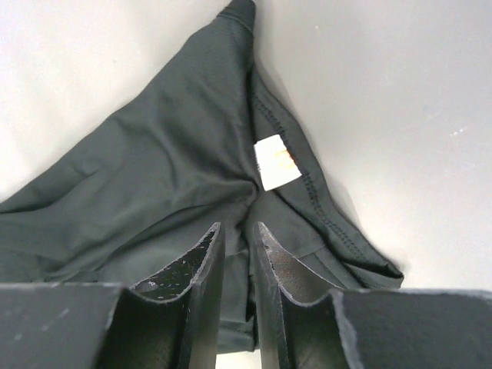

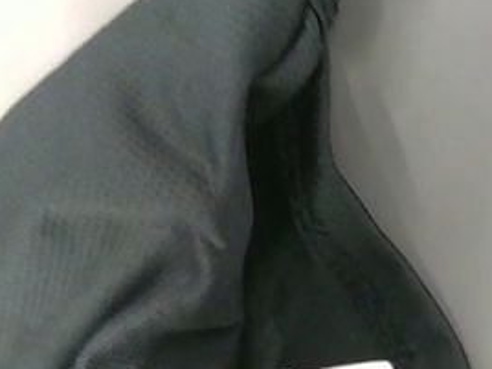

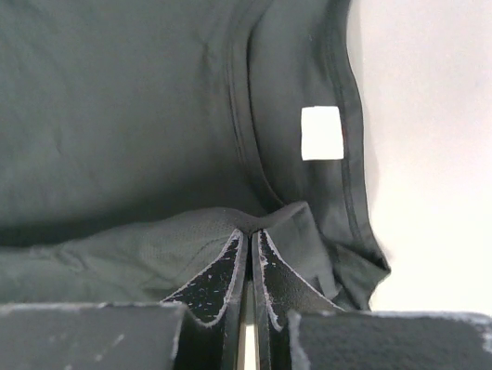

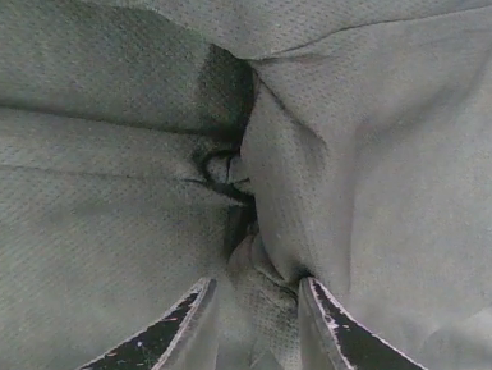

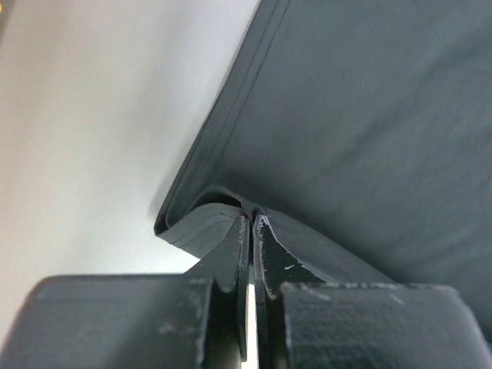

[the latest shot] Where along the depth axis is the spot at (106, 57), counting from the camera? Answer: 179 mm.
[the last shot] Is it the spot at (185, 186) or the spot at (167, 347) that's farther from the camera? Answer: The spot at (185, 186).
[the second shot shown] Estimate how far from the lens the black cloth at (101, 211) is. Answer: 139 mm.
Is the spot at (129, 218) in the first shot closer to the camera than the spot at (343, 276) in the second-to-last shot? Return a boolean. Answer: False
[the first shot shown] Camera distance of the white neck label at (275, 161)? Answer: 190 mm.
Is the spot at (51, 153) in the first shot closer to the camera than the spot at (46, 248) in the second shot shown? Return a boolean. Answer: False
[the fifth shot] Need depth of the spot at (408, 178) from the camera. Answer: 245 mm.
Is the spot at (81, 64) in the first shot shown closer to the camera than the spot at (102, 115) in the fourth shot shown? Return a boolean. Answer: False
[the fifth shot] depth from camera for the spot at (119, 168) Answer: 198 mm.
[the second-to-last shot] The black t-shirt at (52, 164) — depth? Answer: 130 mm.
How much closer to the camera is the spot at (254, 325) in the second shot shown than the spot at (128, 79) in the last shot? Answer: 42 mm.
